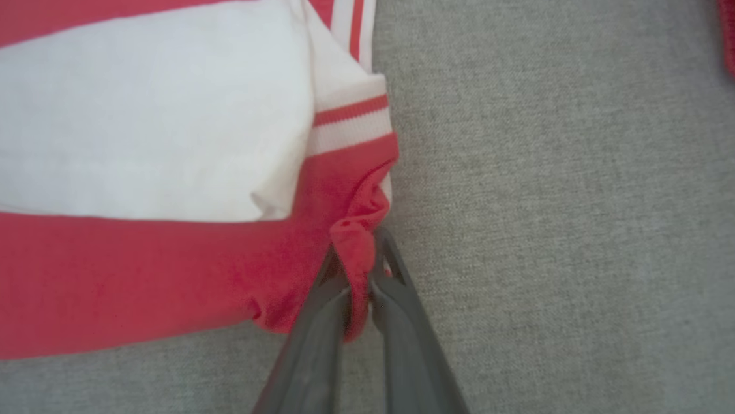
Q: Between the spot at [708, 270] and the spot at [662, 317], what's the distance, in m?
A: 0.023 m
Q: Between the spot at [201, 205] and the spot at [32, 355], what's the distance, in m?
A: 0.078 m
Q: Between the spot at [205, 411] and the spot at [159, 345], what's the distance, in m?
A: 0.026 m
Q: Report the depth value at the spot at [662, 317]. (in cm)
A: 9.7 cm
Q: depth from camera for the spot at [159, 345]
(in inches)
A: 4.0 in
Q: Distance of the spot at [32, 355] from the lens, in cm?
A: 10.1 cm
